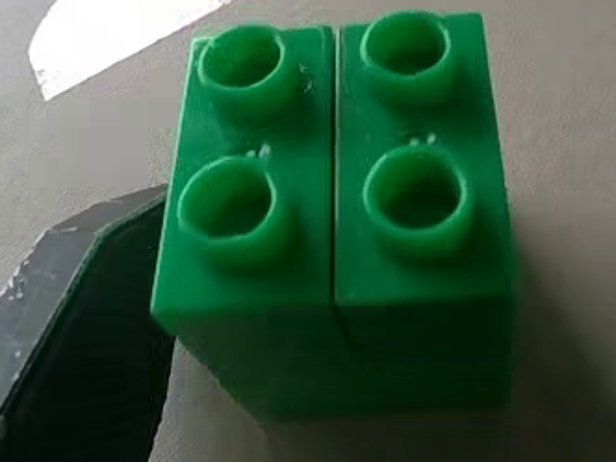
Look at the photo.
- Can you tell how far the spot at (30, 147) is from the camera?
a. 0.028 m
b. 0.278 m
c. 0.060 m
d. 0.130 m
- d.
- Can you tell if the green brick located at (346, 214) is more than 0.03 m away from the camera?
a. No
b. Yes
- b.
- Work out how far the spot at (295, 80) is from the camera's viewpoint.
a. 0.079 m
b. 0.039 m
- a.
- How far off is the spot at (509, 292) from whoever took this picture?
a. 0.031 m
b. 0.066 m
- b.
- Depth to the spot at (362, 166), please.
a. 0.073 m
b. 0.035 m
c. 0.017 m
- a.
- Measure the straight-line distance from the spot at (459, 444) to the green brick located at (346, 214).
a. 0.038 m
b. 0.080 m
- a.
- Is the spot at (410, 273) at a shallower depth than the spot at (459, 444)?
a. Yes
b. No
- a.
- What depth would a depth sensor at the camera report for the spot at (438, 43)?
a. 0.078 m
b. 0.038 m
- a.
